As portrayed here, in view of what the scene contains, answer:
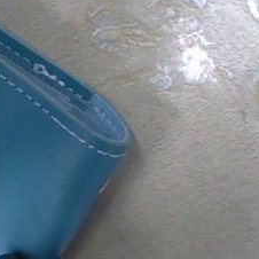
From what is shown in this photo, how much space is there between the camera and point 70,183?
5.10 inches

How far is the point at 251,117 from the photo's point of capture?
0.426ft

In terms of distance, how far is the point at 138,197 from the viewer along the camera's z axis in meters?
0.141

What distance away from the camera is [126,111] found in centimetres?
13.7

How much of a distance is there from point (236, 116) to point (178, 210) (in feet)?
0.098

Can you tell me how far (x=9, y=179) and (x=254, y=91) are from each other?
68 mm

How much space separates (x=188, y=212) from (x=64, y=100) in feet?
0.150

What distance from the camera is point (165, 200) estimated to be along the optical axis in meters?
0.139

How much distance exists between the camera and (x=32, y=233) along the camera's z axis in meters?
0.137

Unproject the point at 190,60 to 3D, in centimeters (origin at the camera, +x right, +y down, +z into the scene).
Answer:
(1.5, -1.7, 13.1)

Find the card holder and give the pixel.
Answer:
[13, 151]

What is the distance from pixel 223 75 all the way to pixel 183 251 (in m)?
0.050

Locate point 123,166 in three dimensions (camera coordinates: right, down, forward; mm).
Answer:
(-2, 11, 140)

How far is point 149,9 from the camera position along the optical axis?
0.431 ft

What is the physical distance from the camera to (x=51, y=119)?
0.414ft
